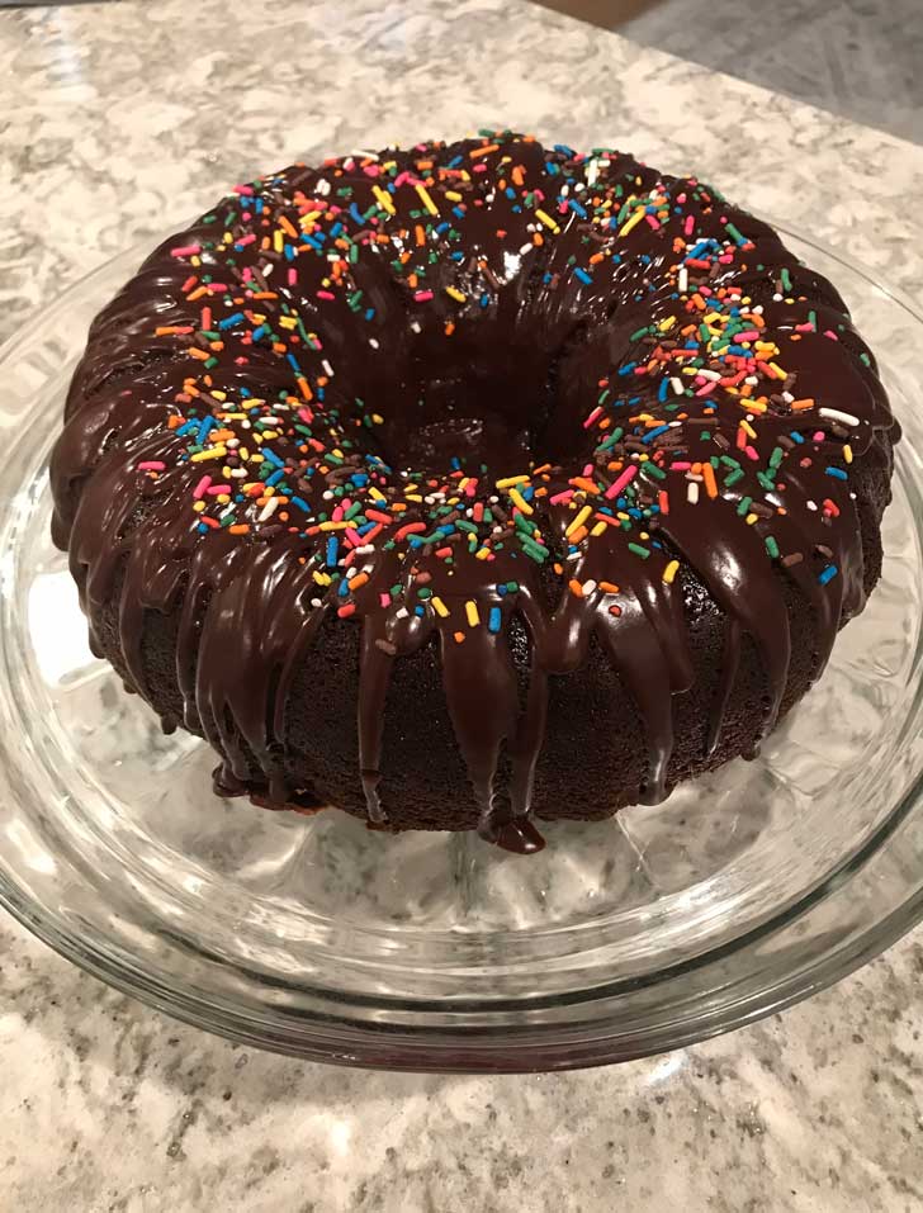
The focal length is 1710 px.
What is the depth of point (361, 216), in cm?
59.3
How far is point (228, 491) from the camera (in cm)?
50.2
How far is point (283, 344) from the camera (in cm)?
56.1
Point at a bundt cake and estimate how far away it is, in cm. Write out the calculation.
Position in the image: (469, 487)
Edges: (57, 500), (888, 468)
Size in pixels = sqrt((888 - 57)^2 + (500 - 468)^2) = 832 px
Actual size ≈ 25.0 cm
Depth = focal length * actual size / size in pixels = 1710 * 25.0 / 832 = 51.4 cm
